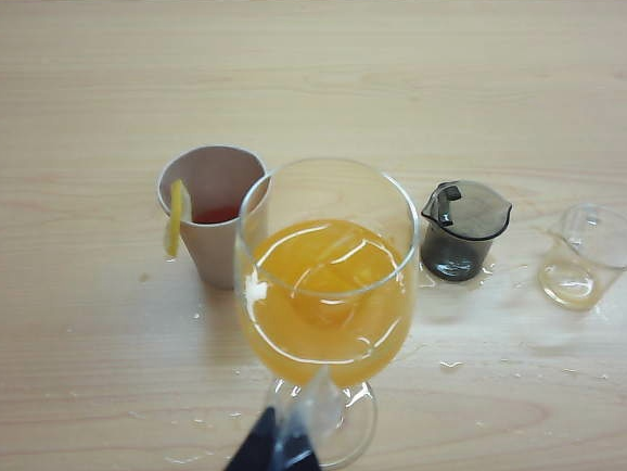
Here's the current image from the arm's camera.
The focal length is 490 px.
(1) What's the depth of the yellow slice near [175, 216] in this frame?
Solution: Somewhere near 30.4 cm.
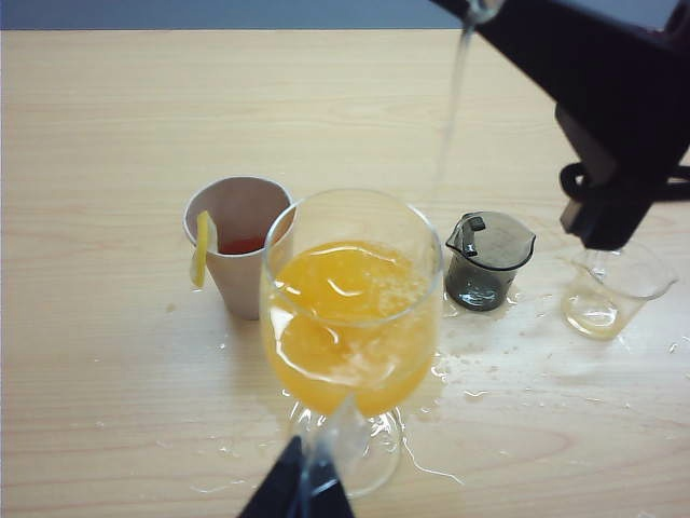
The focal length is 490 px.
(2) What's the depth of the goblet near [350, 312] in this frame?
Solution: Somewhere near 19.7 cm.
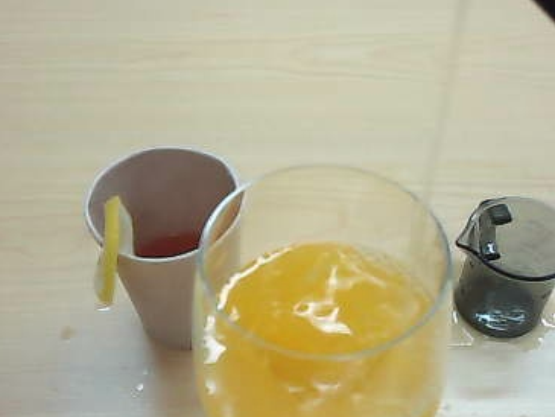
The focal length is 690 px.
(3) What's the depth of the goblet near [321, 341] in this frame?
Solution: Somewhere near 19.4 cm.
